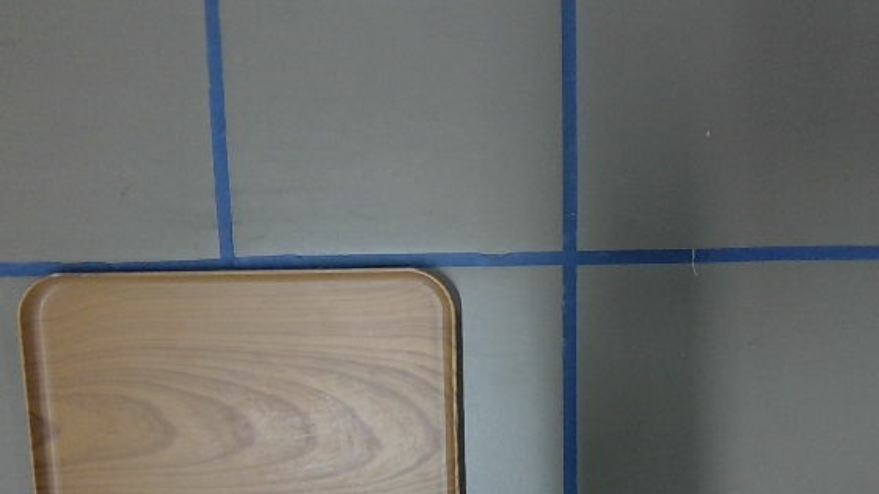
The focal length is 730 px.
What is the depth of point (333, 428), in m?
0.528
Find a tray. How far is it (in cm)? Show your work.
Location: (245, 424)
Endpoints: (29, 427), (462, 420)
Size in the image = √((462 - 29)² + (427 - 420)²) = 433 px
Physical size ≈ 31.6 cm
Depth = focal length · physical size / size in the image = 730 · 31.6 / 433 = 53.3 cm
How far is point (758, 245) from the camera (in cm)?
51.1
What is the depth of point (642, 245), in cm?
51.2
